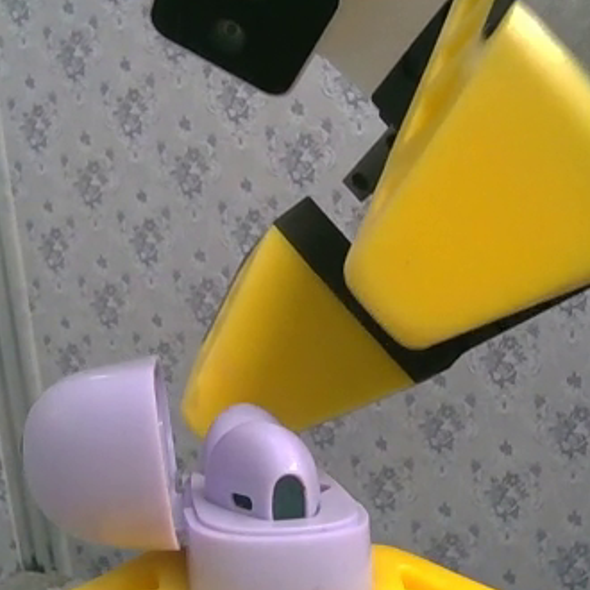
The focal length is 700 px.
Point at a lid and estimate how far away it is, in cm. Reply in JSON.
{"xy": [101, 465], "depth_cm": 7.1}
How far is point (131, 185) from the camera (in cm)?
72.4
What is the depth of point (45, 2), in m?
0.716
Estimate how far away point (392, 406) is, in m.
0.673
